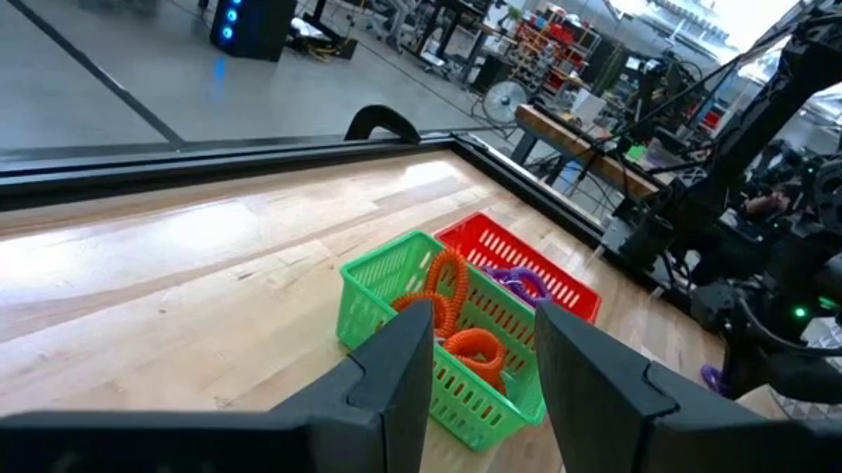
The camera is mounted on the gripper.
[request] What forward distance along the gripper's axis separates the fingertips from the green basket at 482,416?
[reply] 12.3 centimetres
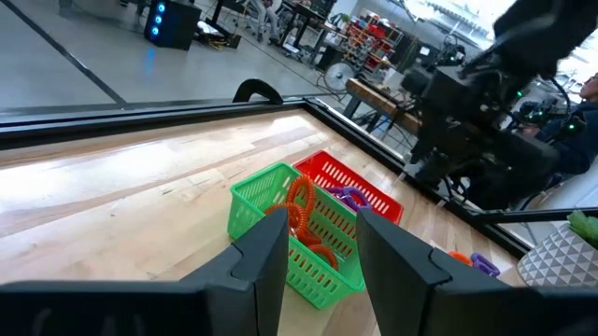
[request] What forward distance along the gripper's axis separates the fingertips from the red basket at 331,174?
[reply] 33.7 centimetres
